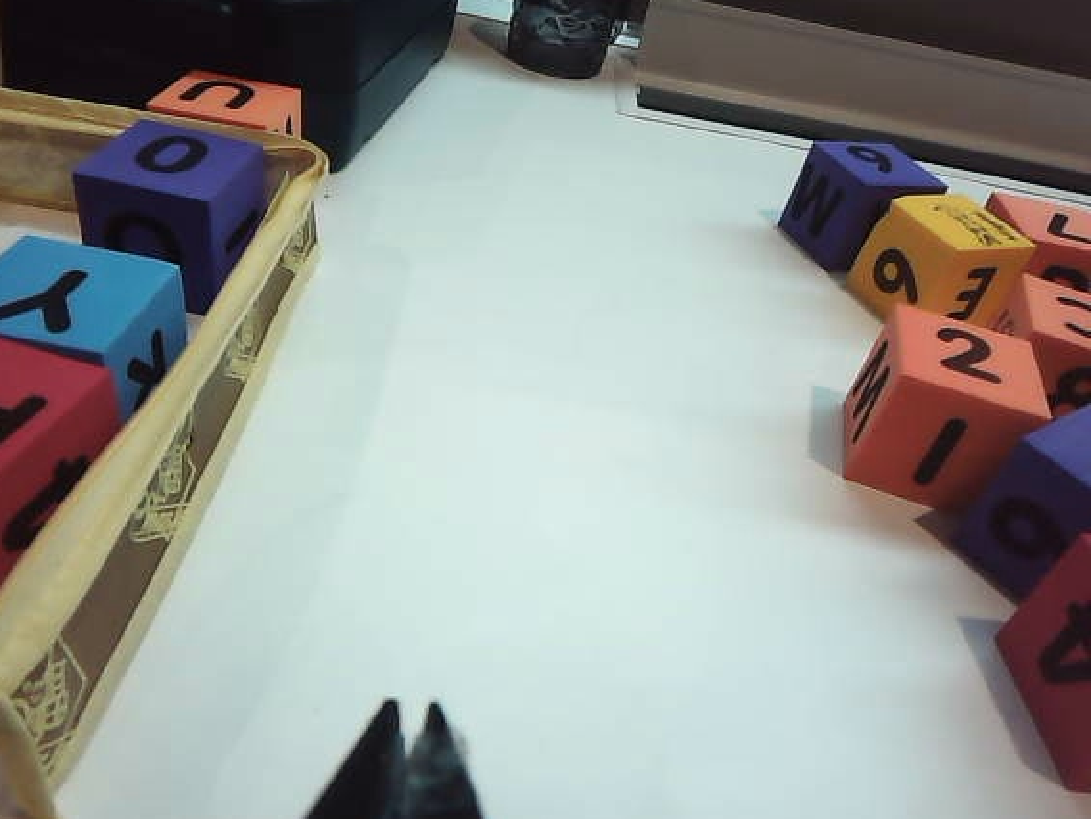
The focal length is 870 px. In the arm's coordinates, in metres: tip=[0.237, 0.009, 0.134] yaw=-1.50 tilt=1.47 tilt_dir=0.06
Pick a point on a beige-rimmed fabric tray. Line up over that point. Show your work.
Beige-rimmed fabric tray: pixel (48, 653)
Spot straight below the gripper: below the image
Error right in the image ≈ -0.073 m
Error up in the image ≈ 0.058 m
Image right, in the arm's axes = (cos(yaw), sin(yaw)) = (cos(-1.50), sin(-1.50)) = (0.071, -0.997)
Image up, in the arm's axes = (-sin(yaw), cos(yaw)) = (0.997, 0.071)
Move = error right · image right + error up · image up = -0.073 · (0.071, -0.997) + 0.058 · (0.997, 0.071) = (0.053, 0.077) m
New position = tip + move = (0.237, 0.009) + (0.053, 0.077) = (0.290, 0.086) m
Distance to move = √(0.053² + 0.077²) = 0.093 m
Lined up before moving (within 0.02 m)? 0.093 ≥ 0.02, so no
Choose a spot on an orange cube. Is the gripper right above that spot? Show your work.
Orange cube: pixel (1045, 313)
Spot straight below the gripper: below the image
Error right in the image ≈ 0.233 m
Error up in the image ≈ 0.247 m
Image right, in the arm's axes = (cos(yaw), sin(yaw)) = (cos(-1.50), sin(-1.50)) = (0.071, -0.997)
Image up, in the arm's axes = (-sin(yaw), cos(yaw)) = (0.997, 0.071)
Move = error right · image right + error up · image up = 0.233 · (0.071, -0.997) + 0.247 · (0.997, 0.071) = (0.263, -0.215) m
New position = tip + move = (0.237, 0.009) + (0.263, -0.215) = (0.500, -0.206) m
Distance to move = √(0.263² + (-0.215)²) = 0.340 m
Lined up (within 0.02 m)? 0.340 ≥ 0.02, so no
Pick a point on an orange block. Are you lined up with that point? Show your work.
Orange block: pixel (944, 396)
Spot straight below the gripper: below the image
Error right in the image ≈ 0.168 m
Error up in the image ≈ 0.186 m
Image right, in the arm's axes = (cos(yaw), sin(yaw)) = (cos(-1.50), sin(-1.50)) = (0.071, -0.997)
Image up, in the arm's axes = (-sin(yaw), cos(yaw)) = (0.997, 0.071)
Move = error right · image right + error up · image up = 0.168 · (0.071, -0.997) + 0.186 · (0.997, 0.071) = (0.197, -0.154) m
New position = tip + move = (0.237, 0.009) + (0.197, -0.154) = (0.434, -0.145) m
Distance to move = √(0.197² + (-0.154)²) = 0.250 m
Lined up (within 0.02 m)? 0.250 ≥ 0.02, so no
